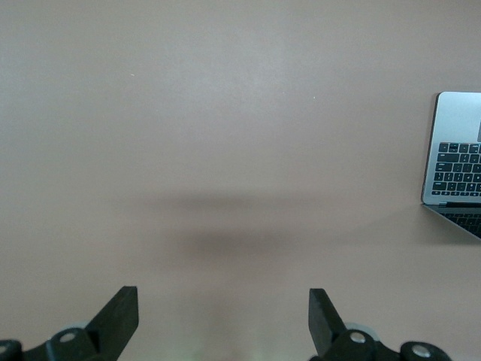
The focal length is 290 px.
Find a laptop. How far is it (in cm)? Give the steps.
Position in the image: (452, 188)
Edge pixels: (451, 92), (451, 221)
Size in the image = 221 - 92 = 129 px
True size ≈ 23.3 cm
Distance from the camera = focal length · true size / size in the image = 290 · 23.3 / 129 = 52.4 cm
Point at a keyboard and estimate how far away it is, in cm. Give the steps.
Position in the image: (458, 165)
Edge pixels: (456, 195), (458, 142)
Size in the image = √((458 - 456)² + (195 - 142)²) = 53 px
True size ≈ 10.1 cm
Distance from the camera = focal length · true size / size in the image = 290 · 10.1 / 53 = 55.3 cm
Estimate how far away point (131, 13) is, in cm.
49.7
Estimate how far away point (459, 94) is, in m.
0.523
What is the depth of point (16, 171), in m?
0.546
